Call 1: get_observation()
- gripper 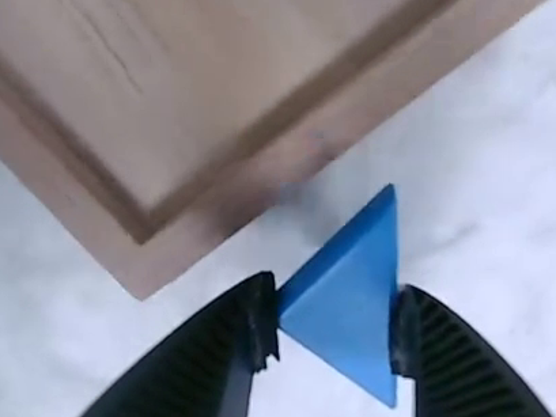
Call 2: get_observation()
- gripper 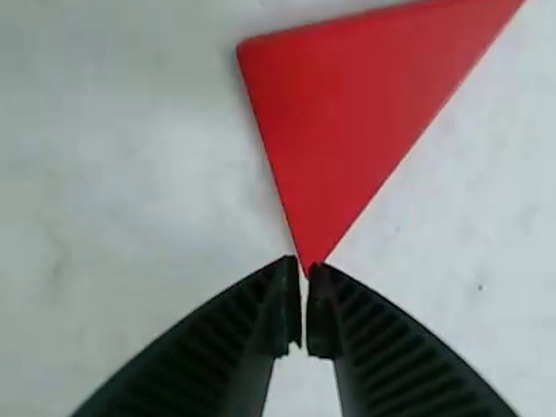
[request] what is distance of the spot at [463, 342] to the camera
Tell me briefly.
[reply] Its depth is about 8 in.
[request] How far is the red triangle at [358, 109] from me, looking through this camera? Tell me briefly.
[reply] That's 6 in.
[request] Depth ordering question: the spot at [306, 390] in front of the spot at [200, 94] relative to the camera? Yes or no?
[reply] no
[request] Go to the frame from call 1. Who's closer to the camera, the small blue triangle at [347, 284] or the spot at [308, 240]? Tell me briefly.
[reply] The small blue triangle at [347, 284], by the look of it.
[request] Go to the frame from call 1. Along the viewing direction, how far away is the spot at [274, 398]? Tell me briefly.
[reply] That's 7 in.
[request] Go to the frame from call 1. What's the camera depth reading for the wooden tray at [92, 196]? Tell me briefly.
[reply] 6 in.
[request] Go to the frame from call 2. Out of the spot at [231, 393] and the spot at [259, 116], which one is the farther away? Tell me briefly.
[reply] The spot at [259, 116], it's more distant.
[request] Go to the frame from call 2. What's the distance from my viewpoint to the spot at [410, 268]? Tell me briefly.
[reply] About 7 in from the camera.
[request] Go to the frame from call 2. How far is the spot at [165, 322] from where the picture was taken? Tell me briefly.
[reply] It's about 8 in away.
